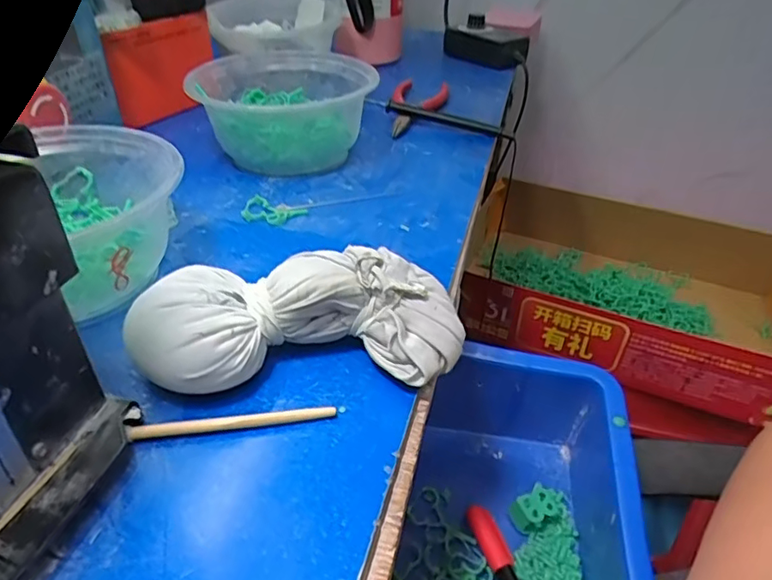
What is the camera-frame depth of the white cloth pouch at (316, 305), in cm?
24.3
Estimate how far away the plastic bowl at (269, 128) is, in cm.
42.8
